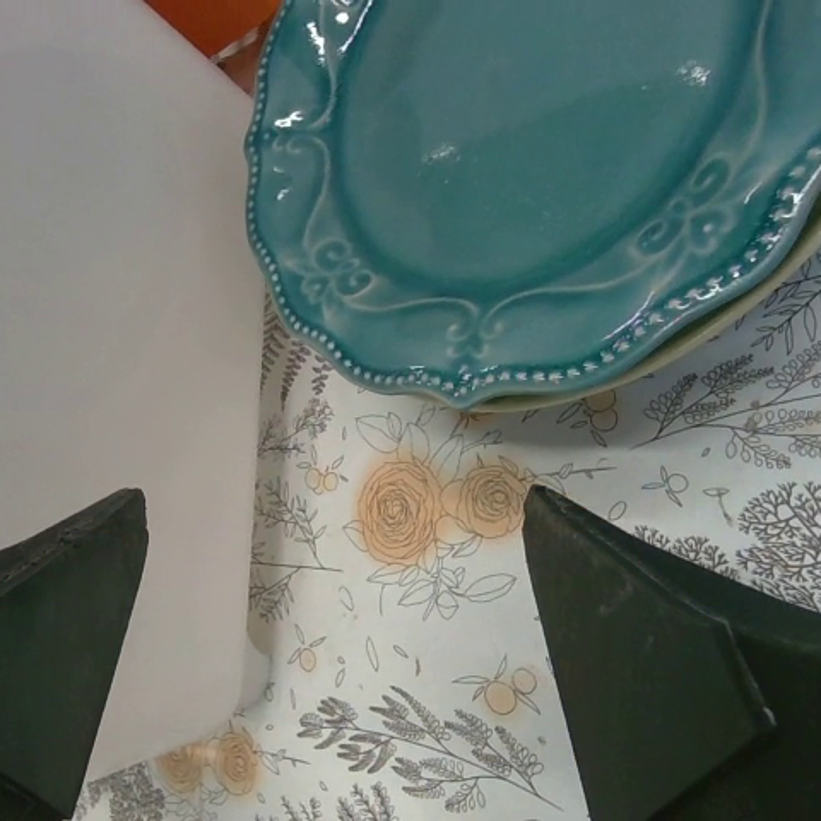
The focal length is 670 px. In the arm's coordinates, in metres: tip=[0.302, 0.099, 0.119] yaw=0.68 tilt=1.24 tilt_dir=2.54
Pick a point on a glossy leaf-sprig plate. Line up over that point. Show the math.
Glossy leaf-sprig plate: pixel (505, 192)
Going straight down, the gripper lands at: (539, 536)
Error right in the picture ≈ 0.023 m (measured parallel to the ground, though from here the point appears left of the landing spot)
Error up in the picture ≈ 0.095 m
Picture right, in the arm's axes = (cos(yaw), sin(yaw)) = (cos(0.68), sin(0.68)) = (0.778, 0.629)
Picture up, in the arm's axes = (-sin(yaw), cos(yaw)) = (-0.629, 0.778)
Move = error right · picture right + error up · picture up = 0.023 · (0.778, 0.629) + 0.095 · (-0.629, 0.778) = (-0.042, 0.088) m
New position = tip + move = (0.302, 0.099) + (-0.042, 0.088) = (0.260, 0.187) m
Length of the move = √((-0.042)² + 0.088²) = 0.098 m
Lined up before the move (within 0.02 m)? 0.098 ≥ 0.02, so no
